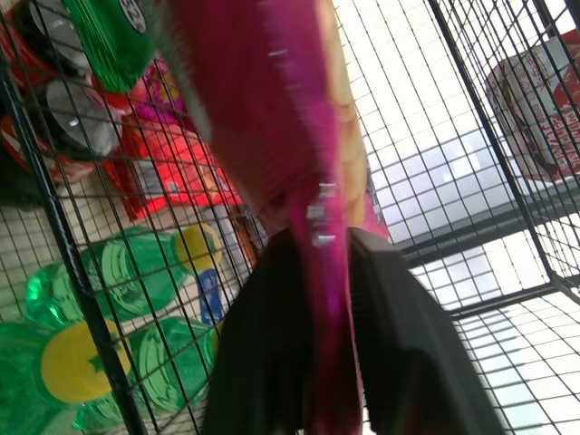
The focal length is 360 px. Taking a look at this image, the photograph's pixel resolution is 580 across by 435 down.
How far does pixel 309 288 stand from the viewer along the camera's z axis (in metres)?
0.07

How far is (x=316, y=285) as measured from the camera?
0.07m

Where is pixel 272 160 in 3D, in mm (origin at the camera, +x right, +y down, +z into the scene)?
(-3, -13, 82)

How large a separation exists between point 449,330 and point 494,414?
1.4 cm

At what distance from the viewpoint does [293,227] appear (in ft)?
0.25

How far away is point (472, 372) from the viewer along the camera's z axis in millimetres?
61

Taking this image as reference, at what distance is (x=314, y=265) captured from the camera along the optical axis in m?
0.07

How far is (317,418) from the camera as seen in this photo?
0.07m

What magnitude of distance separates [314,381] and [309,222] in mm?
31

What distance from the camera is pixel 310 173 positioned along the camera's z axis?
0.08 m

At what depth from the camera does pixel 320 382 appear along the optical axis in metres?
0.07

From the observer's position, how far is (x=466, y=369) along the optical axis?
0.198 ft

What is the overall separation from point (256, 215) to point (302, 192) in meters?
0.02

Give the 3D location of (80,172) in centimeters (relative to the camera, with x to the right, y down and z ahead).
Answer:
(-16.1, -3.5, 27.9)

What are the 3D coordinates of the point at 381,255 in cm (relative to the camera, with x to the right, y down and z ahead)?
(2.0, 0.8, 7.4)
